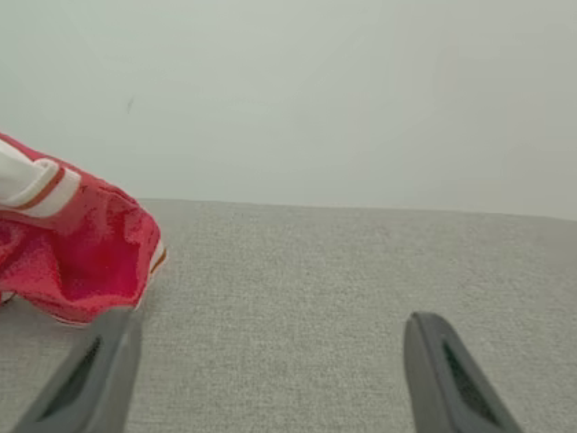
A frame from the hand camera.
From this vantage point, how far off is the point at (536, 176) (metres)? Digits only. 0.750
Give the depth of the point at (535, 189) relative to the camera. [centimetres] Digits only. 75.6
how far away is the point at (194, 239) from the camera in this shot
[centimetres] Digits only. 40.6
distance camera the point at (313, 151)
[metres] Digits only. 0.726
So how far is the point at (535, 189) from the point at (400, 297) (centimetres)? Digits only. 44.9
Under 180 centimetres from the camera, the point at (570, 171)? yes
